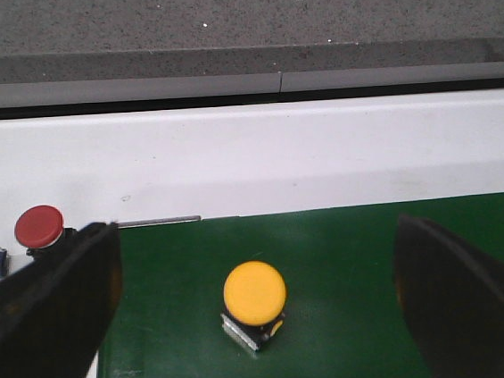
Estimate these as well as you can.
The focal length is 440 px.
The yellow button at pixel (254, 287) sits 10.9 inches from the camera.
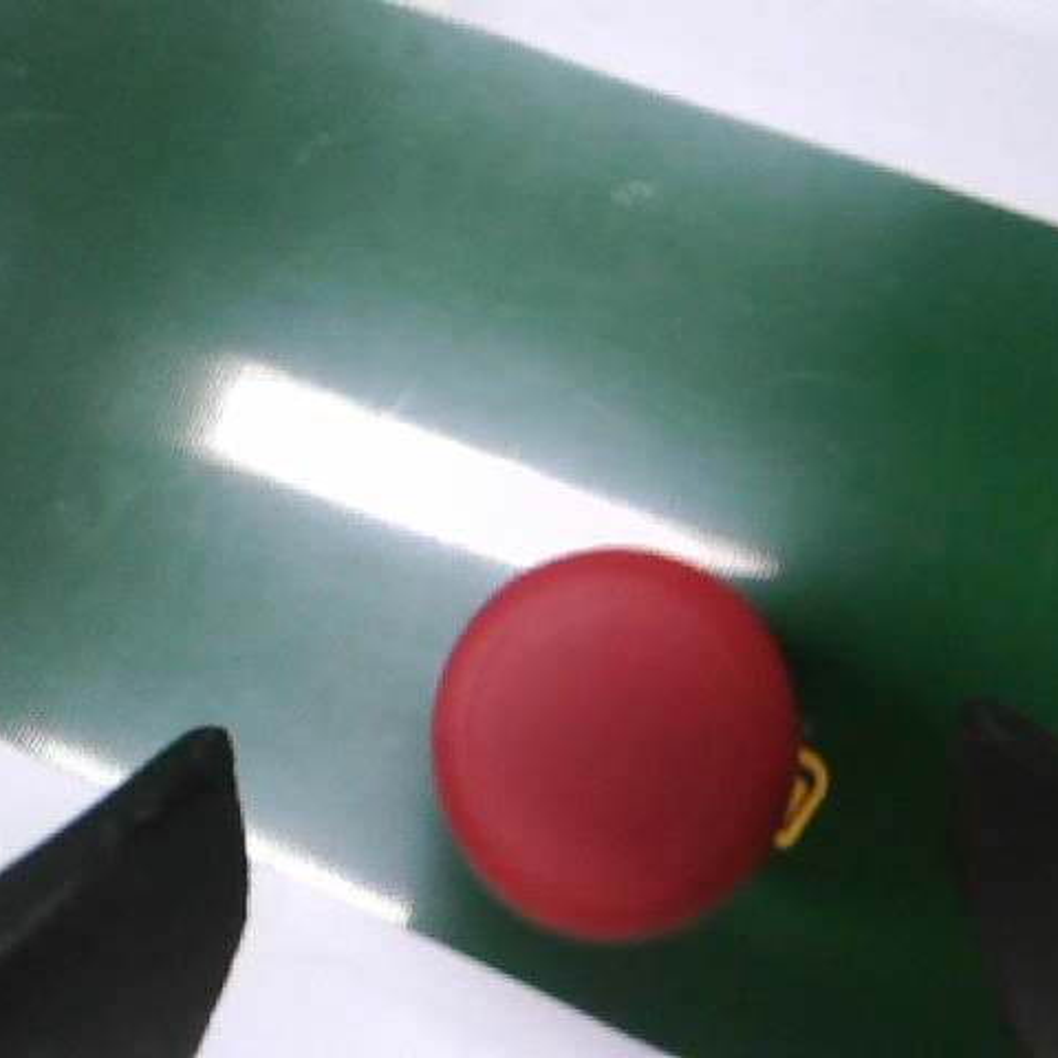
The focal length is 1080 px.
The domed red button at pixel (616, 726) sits 4.6 inches from the camera.
